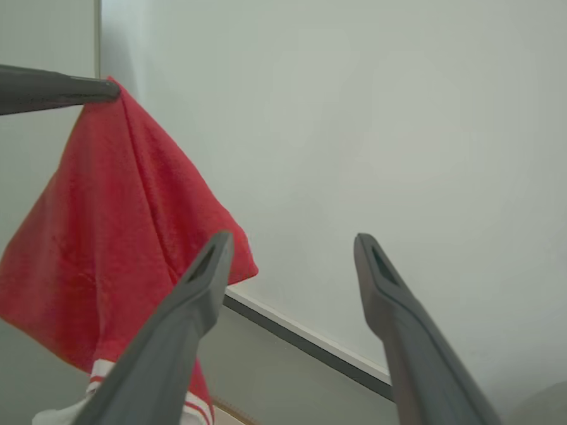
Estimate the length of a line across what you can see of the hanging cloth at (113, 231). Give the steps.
True size ≈ 14.6 cm
Edge pixels: (0, 316), (197, 170)
Size in pixels = √((197 - 0)² + (316 - 170)²) = 245 px
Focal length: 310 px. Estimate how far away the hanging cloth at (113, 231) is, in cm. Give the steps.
Depth = focal length × true size / size in pixels = 310 × 14.6 / 245 = 18.5 cm
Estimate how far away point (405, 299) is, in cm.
7.8
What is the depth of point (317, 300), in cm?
73.5
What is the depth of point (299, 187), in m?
0.687
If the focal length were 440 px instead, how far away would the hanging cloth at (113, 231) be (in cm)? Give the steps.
Depth = focal length × true size / size in pixels = 440 × 14.6 / 245 = 26.2 cm
